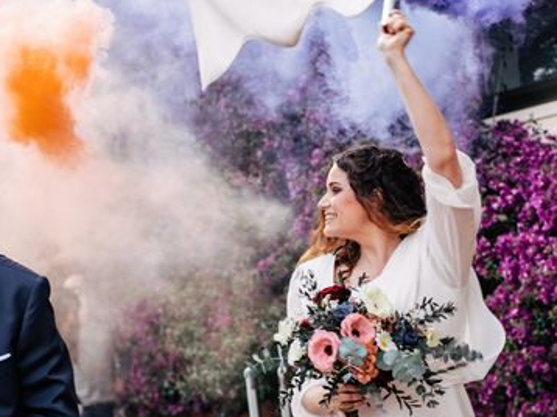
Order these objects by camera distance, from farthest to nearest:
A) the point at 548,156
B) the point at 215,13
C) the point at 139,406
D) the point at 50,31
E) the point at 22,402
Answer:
the point at 139,406
the point at 548,156
the point at 50,31
the point at 215,13
the point at 22,402

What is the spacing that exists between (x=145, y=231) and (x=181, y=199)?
2.07ft

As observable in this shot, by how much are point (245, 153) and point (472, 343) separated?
5.07 metres

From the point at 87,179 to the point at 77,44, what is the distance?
2.13 meters

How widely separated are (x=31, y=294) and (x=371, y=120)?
479cm

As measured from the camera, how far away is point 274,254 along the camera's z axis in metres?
8.56

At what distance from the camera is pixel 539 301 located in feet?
22.3

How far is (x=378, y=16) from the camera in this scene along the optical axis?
690 cm

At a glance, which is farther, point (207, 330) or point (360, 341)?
point (207, 330)

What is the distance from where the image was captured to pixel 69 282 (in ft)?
30.0

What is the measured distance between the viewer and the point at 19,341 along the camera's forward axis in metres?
3.07

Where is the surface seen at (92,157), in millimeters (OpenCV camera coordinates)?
(-1206, -327, 8050)

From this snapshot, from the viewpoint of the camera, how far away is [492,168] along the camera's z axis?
24.5 ft

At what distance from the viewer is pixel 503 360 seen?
7.05 meters

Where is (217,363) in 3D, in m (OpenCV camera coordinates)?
(-0.49, 1.23, 9.82)

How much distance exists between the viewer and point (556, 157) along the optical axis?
22.7ft

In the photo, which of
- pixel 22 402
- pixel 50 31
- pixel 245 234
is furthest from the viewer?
pixel 245 234

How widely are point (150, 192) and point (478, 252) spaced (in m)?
2.57

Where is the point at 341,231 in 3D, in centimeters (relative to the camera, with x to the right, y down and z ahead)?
(19, 7, 380)

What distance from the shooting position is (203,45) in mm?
4647

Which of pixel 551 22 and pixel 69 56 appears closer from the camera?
pixel 69 56

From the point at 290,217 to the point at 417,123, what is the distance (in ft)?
16.9

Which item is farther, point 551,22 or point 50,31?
point 551,22
